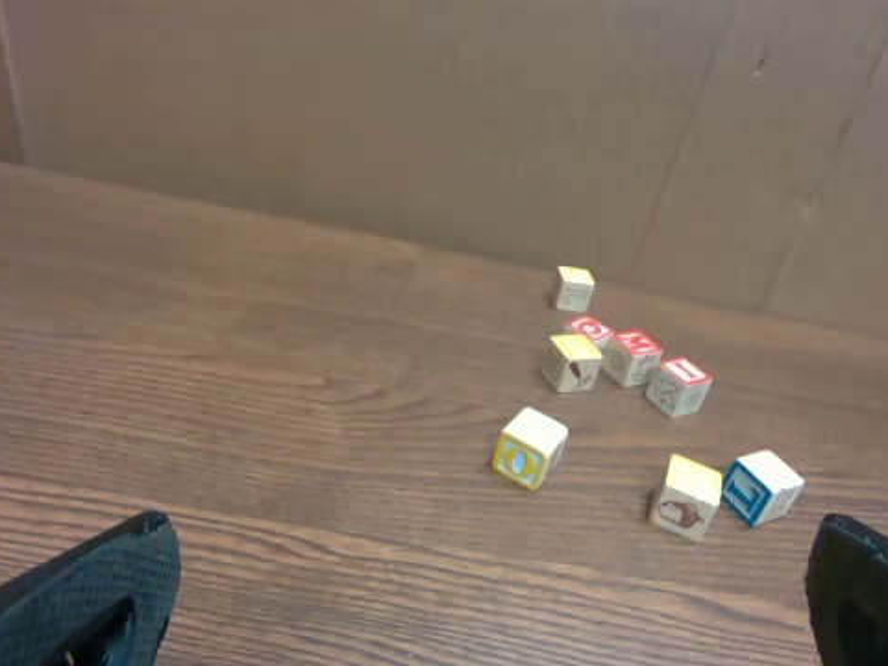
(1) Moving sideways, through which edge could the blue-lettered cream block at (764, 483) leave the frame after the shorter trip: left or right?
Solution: right
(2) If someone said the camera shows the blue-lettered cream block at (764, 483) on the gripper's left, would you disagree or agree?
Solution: disagree
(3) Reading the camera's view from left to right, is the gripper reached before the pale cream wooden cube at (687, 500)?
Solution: yes
